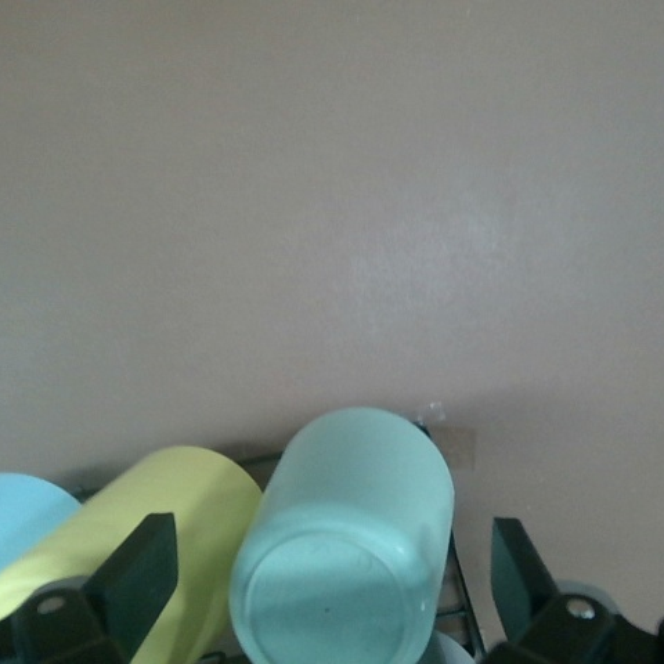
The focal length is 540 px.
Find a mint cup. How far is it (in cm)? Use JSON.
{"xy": [343, 547], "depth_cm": 14.1}
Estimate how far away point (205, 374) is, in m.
0.307
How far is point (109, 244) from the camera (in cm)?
30.8
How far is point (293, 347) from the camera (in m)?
0.306
